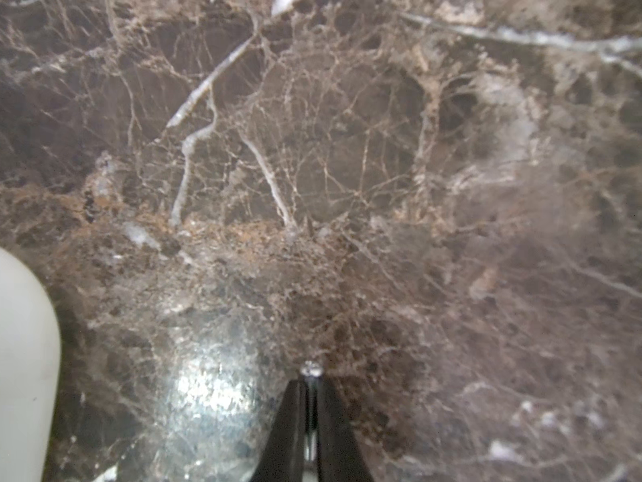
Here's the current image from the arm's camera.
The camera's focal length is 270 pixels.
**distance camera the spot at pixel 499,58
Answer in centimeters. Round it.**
around 10cm

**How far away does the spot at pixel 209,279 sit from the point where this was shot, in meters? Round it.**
around 0.10m

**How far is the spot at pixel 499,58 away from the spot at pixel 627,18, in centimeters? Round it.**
around 4cm

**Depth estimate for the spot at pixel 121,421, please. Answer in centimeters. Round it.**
around 10cm

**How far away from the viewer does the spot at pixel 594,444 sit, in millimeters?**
around 99mm

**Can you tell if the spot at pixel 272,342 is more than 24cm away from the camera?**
no

